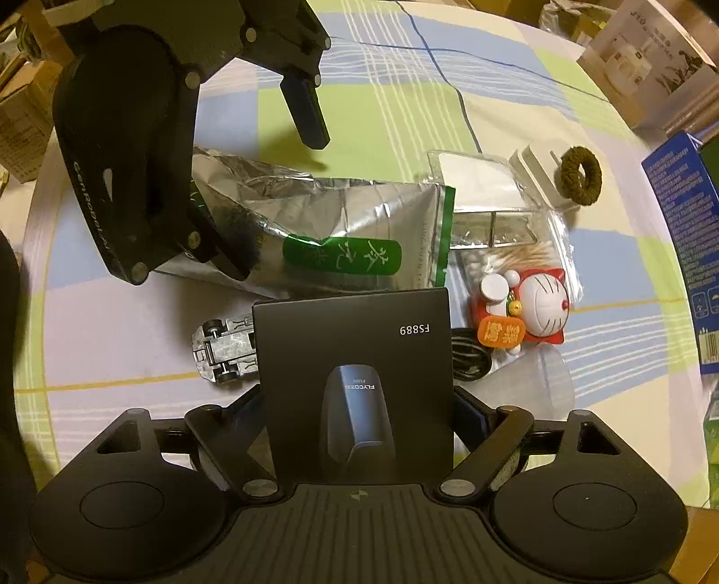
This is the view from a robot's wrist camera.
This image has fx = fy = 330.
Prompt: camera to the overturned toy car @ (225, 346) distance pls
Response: 0.151 m.

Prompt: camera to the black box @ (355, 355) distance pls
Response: 0.100 m.

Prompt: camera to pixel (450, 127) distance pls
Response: 0.226 m.

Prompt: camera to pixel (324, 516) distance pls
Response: 0.050 m.

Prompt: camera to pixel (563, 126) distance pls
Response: 0.258 m.

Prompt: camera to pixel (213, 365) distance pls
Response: 0.149 m.

